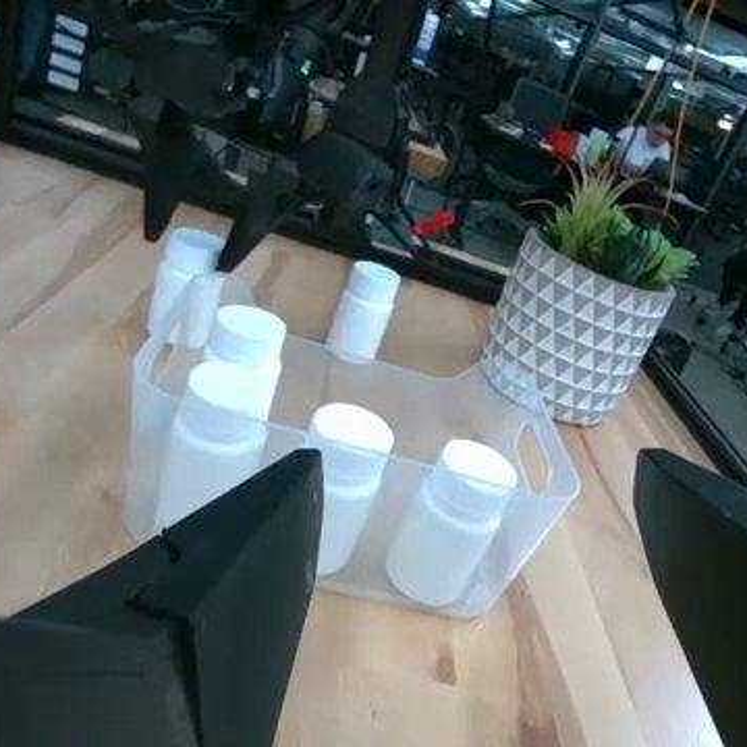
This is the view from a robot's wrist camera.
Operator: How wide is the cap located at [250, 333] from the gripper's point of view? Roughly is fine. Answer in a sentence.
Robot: The width across the cap located at [250, 333] works out to 3 cm.
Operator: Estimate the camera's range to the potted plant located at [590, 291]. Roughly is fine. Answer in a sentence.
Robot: In camera coordinates, the potted plant located at [590, 291] has a depth of 51 cm.
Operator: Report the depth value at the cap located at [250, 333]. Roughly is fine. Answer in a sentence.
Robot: Measured from the camera, the cap located at [250, 333] is 28 cm away.
